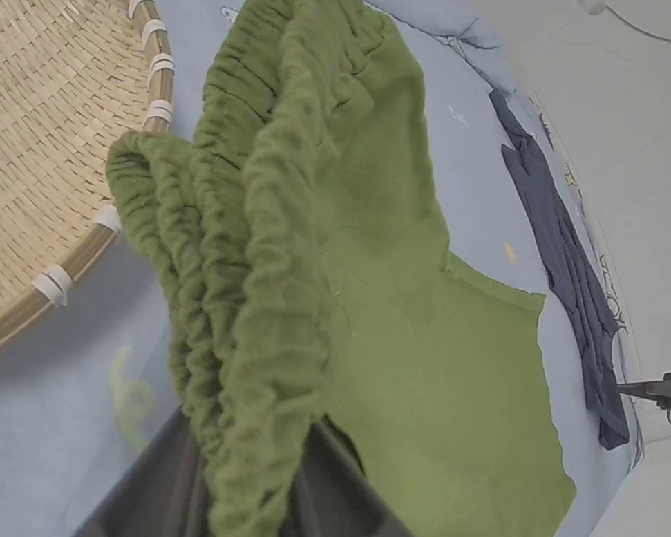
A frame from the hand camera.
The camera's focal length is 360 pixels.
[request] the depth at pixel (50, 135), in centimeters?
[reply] 14.3 centimeters.
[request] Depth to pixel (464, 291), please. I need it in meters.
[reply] 0.357 meters.
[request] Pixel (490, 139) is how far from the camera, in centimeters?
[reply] 65.5 centimeters.
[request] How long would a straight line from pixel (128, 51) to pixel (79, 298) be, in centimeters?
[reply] 13.4 centimeters.
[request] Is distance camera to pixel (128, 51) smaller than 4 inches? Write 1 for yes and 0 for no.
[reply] 0
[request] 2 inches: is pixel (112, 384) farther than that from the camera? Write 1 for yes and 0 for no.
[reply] 1
